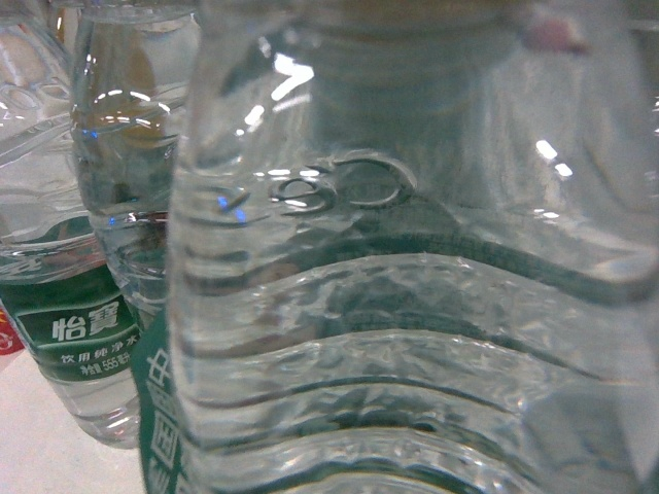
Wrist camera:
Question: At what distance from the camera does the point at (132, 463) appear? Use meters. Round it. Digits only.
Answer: 0.21

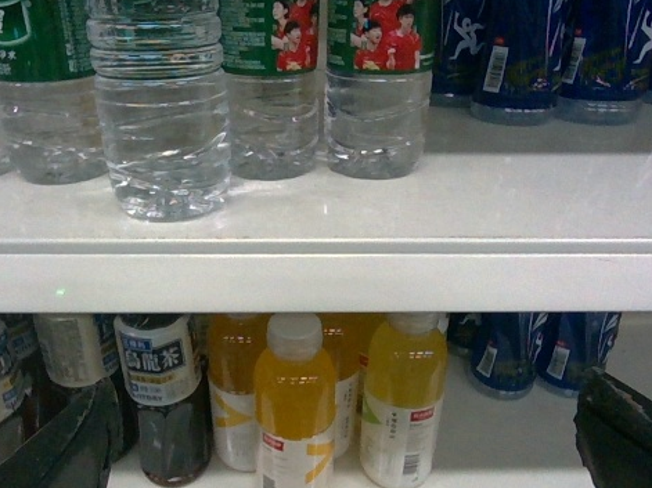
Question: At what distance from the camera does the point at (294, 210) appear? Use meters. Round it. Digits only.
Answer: 0.30

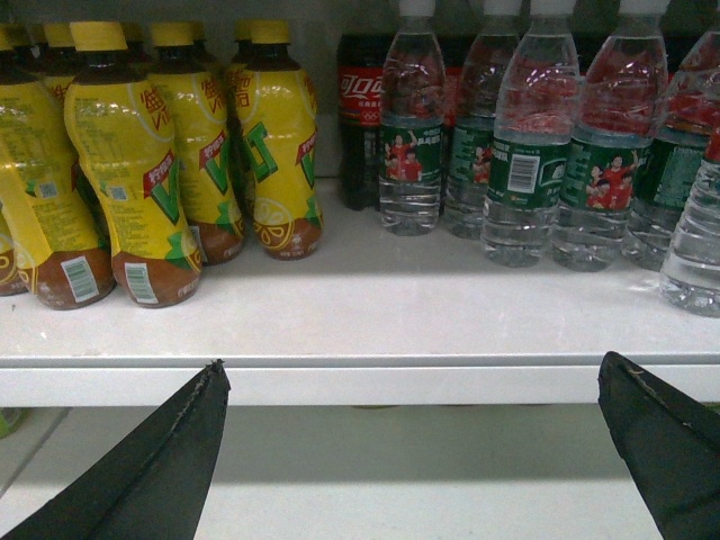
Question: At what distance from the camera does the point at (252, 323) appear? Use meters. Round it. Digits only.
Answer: 0.35

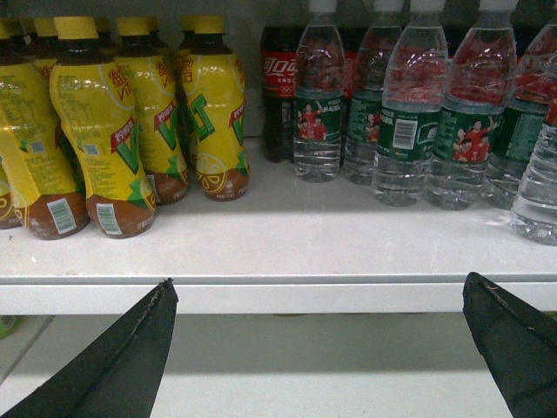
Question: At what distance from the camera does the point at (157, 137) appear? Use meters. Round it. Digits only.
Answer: 0.38

